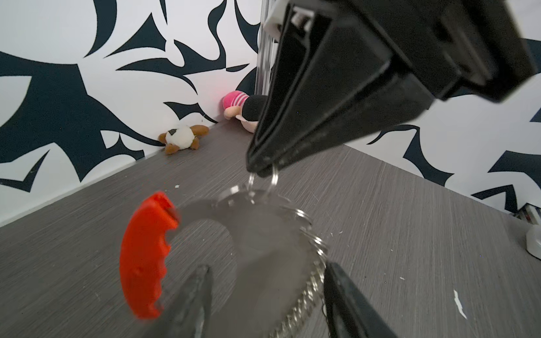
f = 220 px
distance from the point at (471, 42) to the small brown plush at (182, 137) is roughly 48 cm
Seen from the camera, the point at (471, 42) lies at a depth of 7 cm.
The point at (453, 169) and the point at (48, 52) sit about 83 cm from each other.
